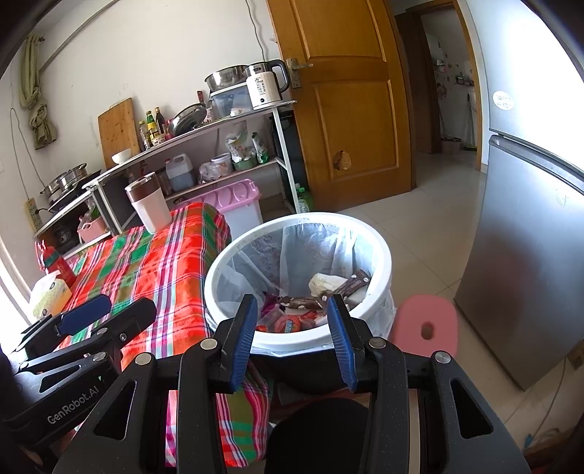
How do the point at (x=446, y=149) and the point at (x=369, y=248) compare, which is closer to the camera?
the point at (x=369, y=248)
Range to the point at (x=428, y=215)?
approximately 119.7 cm
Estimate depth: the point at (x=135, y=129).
approximately 106.0 cm
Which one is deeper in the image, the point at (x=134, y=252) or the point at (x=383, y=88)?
the point at (x=383, y=88)
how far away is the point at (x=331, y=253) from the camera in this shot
approximately 37.4 cm
